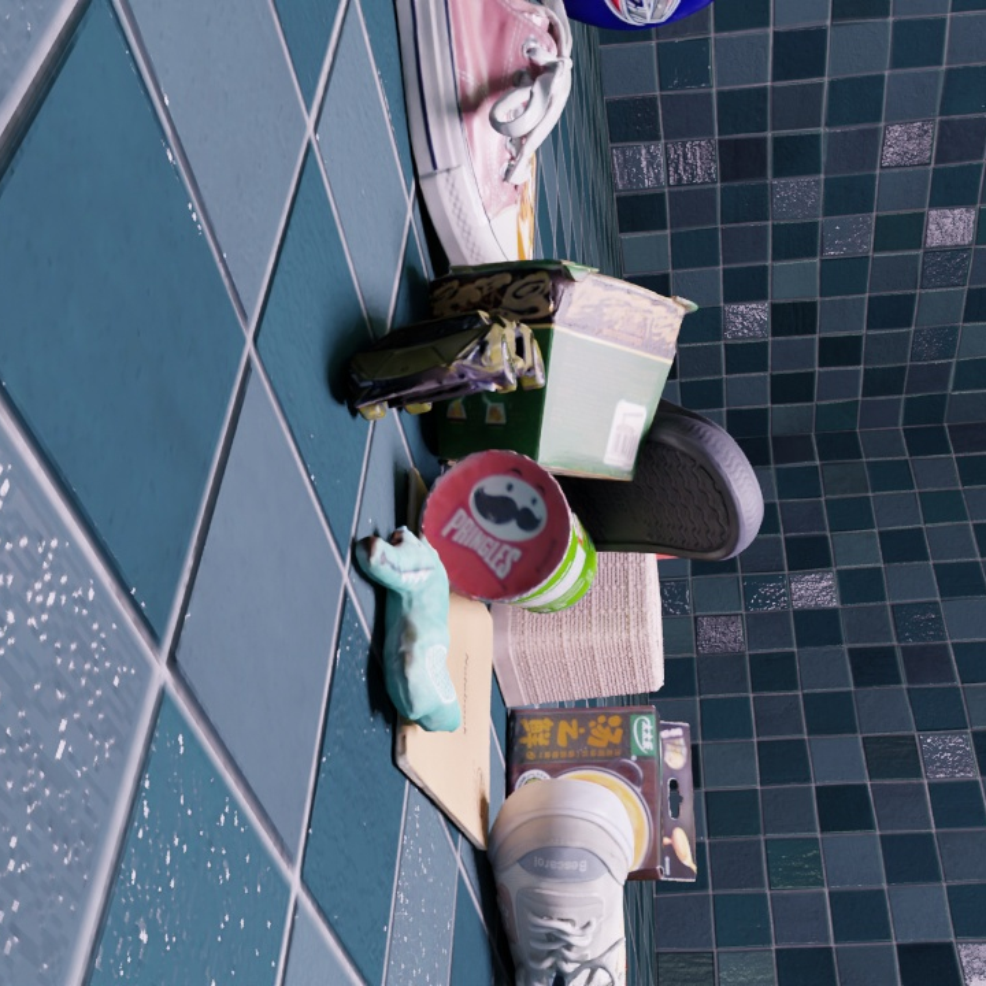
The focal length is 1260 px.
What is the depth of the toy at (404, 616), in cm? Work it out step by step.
Edge pixels: (394, 529), (444, 732)
True size: about 9.1 cm
Size in pixels = sqrt((444 - 394)^2 + (732 - 529)^2) = 209 px
Depth = focal length * true size / size in pixels = 1260 * 9.1 / 209 = 54.9 cm
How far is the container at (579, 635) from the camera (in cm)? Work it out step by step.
Edge pixels: (492, 630), (662, 630)
True size: about 11.7 cm
Size in pixels = 662 - 492 = 170 px
Depth = focal length * true size / size in pixels = 1260 * 11.7 / 170 = 86.7 cm
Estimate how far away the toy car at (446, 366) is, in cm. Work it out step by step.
Edge pixels: (346, 386), (539, 345)
True size: about 8.8 cm
Size in pixels = sqrt((539 - 346)^2 + (386 - 345)^2) = 197 px
Depth = focal length * true size / size in pixels = 1260 * 8.8 / 197 = 56.3 cm
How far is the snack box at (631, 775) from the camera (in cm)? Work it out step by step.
Edge pixels: (508, 793), (694, 793)
True size: about 12.8 cm
Size in pixels = 694 - 508 = 186 px
Depth = focal length * true size / size in pixels = 1260 * 12.8 / 186 = 86.7 cm
